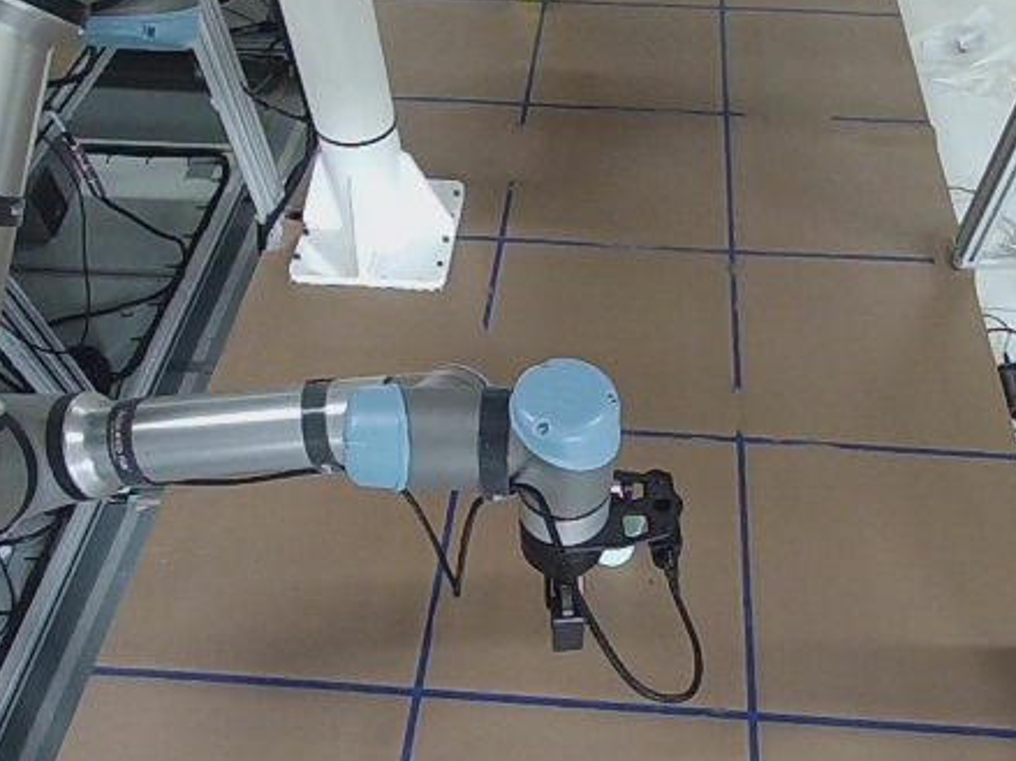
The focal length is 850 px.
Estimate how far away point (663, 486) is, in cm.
72.7
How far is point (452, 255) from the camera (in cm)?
144.9
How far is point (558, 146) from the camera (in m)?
1.635
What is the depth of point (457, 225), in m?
1.487
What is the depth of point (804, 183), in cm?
157.4
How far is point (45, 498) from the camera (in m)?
0.715
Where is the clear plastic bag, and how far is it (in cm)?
(963, 54), 196.0 cm
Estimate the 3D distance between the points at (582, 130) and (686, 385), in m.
0.657
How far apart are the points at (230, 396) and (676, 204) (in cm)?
101.9
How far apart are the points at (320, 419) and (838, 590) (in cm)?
70.3
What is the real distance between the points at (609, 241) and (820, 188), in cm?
41.8
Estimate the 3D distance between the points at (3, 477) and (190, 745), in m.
0.461
